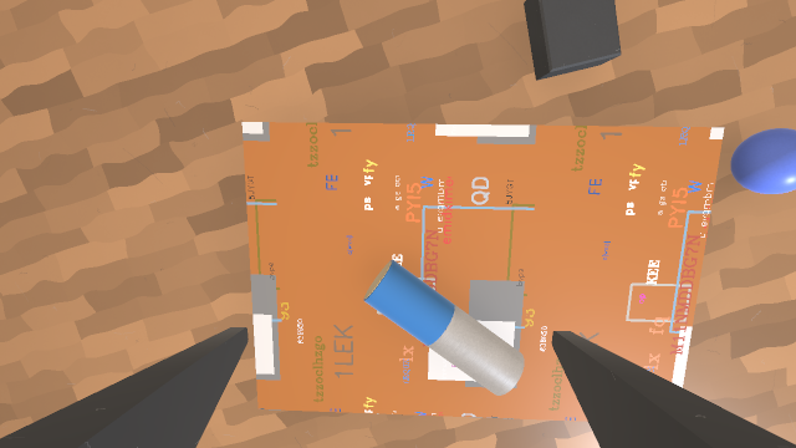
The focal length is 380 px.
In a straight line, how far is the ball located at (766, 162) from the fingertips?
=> About 16.8 cm from the ball located at (766, 162).
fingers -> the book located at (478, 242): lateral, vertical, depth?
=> The move is 3.4 cm to the right, 1.4 cm up and 5.3 cm forward.
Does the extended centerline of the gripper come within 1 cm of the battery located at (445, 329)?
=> Nope
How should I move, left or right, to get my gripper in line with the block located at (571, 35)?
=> For the block located at (571, 35), it's right.
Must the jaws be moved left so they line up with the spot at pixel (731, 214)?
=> Nope
